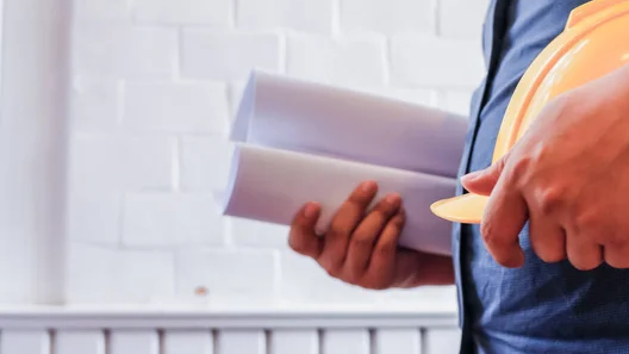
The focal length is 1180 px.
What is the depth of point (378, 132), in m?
0.989
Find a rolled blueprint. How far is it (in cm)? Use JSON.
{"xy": [348, 126], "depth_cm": 98.4}
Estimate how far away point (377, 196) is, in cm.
93.7
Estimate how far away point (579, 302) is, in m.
0.717
